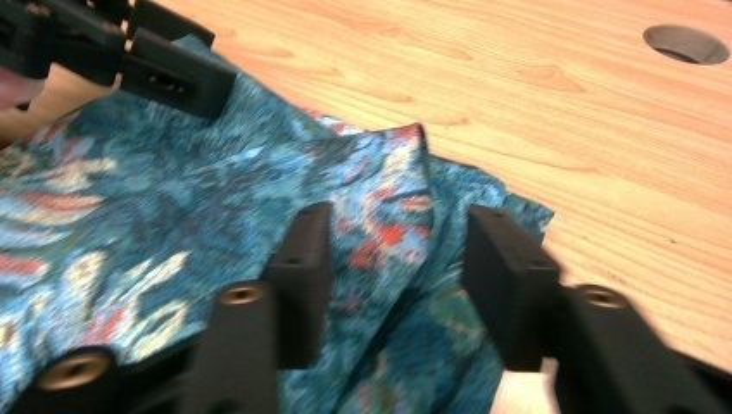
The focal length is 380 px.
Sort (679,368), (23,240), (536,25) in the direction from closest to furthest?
1. (679,368)
2. (23,240)
3. (536,25)

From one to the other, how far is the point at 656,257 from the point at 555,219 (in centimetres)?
4.0

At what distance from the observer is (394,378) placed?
0.317 ft

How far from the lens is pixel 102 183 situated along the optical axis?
6.41 inches

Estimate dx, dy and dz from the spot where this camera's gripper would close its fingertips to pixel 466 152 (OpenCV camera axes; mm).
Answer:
(41, -33, 71)

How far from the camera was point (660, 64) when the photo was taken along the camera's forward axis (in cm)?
23.0

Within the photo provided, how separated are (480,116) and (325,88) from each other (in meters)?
0.088

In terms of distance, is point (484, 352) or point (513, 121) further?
point (513, 121)

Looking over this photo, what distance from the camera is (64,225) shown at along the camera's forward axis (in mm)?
140

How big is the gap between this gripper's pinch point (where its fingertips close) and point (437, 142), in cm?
8.9

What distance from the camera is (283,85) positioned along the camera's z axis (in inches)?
8.51

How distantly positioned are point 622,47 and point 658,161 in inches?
4.17

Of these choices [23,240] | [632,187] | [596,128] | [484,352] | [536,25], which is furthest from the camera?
[536,25]

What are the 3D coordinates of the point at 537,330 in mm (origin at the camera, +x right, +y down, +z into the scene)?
(33, 24, 72)

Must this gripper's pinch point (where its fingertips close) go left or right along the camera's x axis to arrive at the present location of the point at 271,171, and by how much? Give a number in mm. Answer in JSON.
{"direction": "left", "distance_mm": 48}

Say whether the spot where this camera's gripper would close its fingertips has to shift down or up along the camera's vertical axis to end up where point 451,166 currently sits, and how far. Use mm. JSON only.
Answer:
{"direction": "up", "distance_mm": 24}

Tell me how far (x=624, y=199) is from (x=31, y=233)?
0.796 ft

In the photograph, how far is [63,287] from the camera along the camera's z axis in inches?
4.82

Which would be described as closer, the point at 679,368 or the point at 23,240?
the point at 679,368

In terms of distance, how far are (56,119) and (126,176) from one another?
56 mm

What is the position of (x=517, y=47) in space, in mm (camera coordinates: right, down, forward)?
(98, -103, 242)

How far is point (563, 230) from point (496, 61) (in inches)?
4.96

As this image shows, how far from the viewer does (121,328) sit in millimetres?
101

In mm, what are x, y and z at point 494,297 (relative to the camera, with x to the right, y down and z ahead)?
(27, 19, 78)

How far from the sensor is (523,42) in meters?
0.246

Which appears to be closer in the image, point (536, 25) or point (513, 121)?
point (513, 121)

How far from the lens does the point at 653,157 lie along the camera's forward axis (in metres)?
0.181
